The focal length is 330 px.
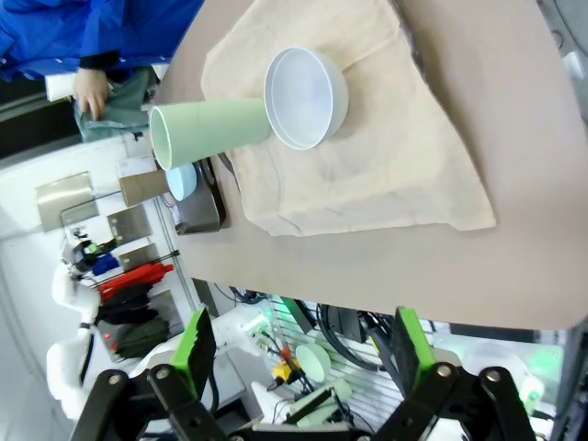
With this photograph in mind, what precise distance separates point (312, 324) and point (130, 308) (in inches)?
141.53

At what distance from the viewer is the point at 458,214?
11.57 inches

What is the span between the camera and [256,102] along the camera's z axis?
455 mm

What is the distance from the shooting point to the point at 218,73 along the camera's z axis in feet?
1.677

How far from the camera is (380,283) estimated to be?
412mm

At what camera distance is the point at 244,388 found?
4.739m

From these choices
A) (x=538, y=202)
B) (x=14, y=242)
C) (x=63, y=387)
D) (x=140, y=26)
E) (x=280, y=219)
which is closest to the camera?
(x=538, y=202)

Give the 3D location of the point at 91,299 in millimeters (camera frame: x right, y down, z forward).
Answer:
(-708, 249, 975)

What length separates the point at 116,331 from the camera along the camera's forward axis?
3.696m

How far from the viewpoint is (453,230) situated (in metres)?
0.306

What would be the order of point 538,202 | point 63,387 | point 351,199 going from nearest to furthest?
point 538,202 → point 351,199 → point 63,387

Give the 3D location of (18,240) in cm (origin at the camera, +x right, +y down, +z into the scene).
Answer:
(-353.1, 16.3, 316.6)

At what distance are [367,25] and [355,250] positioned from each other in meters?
0.273

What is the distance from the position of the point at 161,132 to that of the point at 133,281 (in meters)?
3.914

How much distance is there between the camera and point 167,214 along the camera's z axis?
14.049 ft

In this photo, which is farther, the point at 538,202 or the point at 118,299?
the point at 118,299

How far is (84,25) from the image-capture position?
0.555 m

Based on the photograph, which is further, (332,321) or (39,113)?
(39,113)

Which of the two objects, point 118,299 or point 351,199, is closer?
point 351,199

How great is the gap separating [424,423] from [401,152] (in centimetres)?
26.6

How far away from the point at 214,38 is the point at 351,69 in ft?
1.091

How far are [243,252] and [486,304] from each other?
517 mm

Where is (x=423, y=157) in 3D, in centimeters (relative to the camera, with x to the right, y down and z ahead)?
(11.3, -6.3, 28.5)
